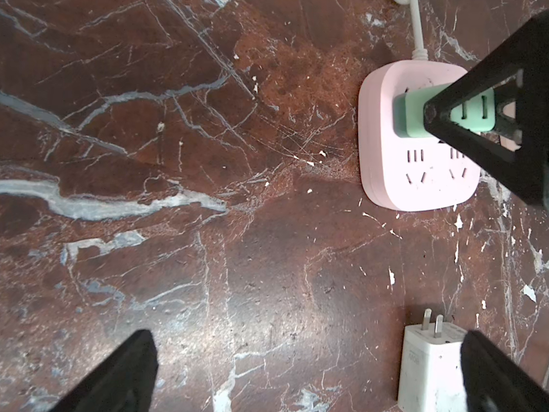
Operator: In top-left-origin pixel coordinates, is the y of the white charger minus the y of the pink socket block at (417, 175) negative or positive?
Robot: positive
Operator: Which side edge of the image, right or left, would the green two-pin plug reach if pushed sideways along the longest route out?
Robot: left
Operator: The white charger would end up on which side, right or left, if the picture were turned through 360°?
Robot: right
